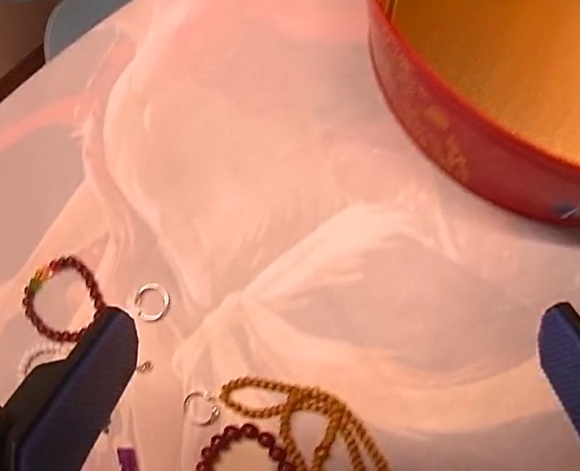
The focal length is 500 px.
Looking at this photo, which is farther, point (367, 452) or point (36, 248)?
point (36, 248)

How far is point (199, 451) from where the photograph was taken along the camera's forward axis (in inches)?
10.79

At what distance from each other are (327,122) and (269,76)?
0.171 ft

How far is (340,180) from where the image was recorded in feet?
0.951

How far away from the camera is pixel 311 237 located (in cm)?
28.6

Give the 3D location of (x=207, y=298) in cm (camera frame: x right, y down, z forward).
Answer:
(-4.9, 3.8, 29.2)

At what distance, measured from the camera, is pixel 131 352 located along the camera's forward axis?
0.114 m

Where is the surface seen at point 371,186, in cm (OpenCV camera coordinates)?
(4.7, -2.8, 28.5)

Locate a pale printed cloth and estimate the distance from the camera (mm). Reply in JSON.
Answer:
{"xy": [277, 161], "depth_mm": 300}

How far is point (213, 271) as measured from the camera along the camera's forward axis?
0.966 ft

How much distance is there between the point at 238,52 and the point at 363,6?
92 millimetres

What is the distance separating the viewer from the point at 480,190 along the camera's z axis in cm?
26.1

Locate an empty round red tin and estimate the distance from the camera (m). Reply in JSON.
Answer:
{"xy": [427, 109], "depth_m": 0.233}

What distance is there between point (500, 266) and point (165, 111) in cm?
23.6

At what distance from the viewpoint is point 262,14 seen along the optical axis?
325 millimetres

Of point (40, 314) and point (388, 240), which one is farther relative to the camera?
point (40, 314)

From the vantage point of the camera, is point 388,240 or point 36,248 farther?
point 36,248

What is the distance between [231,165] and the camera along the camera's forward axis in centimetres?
30.6

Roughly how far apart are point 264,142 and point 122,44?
147 mm

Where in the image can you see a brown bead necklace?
[341,453]
